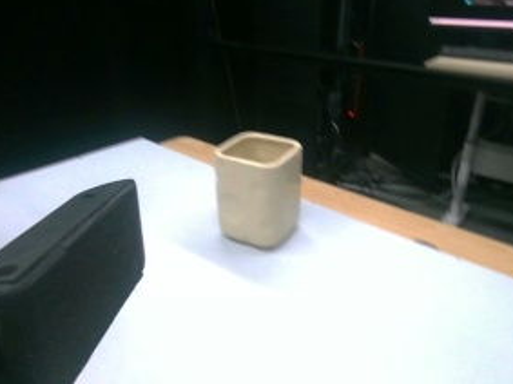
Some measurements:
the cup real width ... 4 in
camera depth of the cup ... 16 in
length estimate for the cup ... 5 in
